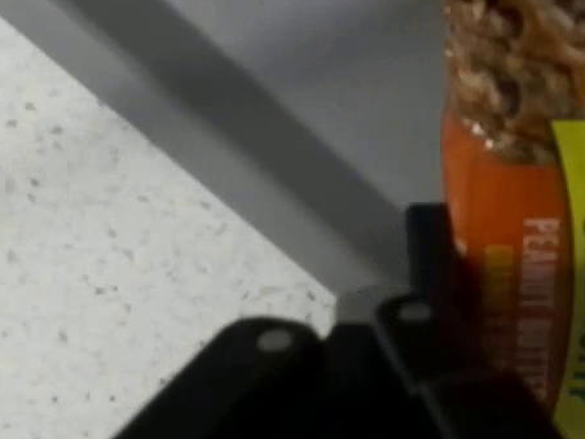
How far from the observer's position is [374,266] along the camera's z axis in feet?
0.68

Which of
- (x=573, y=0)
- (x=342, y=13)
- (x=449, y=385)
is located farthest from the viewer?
(x=342, y=13)

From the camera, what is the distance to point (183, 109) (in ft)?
0.65

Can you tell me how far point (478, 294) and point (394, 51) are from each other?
0.07 metres

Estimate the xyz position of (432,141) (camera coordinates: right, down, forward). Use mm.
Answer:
(31, -17, 208)

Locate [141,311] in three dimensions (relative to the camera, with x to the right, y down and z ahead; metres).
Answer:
(-0.037, 0.022, 0.242)

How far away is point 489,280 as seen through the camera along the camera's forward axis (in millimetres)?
146

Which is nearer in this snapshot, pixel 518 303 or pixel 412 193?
pixel 518 303

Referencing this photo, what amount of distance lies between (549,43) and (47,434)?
7.34 inches

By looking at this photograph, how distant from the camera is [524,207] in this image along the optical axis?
13.9 cm

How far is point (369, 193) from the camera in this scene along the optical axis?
215 mm

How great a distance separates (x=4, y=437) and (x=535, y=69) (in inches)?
7.52

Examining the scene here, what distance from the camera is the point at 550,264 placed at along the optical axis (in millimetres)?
142

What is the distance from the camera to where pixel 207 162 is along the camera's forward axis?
20.1 cm

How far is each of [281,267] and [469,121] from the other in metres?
0.10

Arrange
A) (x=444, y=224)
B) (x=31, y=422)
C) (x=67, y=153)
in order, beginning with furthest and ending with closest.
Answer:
(x=31, y=422) → (x=67, y=153) → (x=444, y=224)

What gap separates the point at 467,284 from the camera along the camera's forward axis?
0.15 metres

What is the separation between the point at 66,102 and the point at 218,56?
0.126 ft

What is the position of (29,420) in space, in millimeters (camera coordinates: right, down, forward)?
(-69, 52, 262)

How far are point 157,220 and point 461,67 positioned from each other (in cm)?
11.3

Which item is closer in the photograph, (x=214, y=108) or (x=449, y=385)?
(x=449, y=385)

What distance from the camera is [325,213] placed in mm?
207

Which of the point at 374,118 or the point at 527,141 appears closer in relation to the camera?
the point at 527,141
